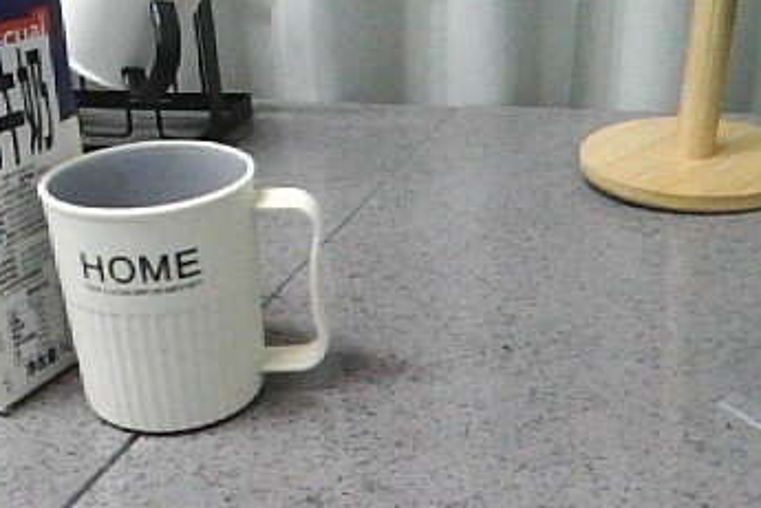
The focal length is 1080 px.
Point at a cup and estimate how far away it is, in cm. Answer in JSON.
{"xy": [153, 230], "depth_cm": 38.7}
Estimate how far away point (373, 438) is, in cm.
42.2
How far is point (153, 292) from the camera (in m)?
0.400
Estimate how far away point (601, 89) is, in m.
0.771
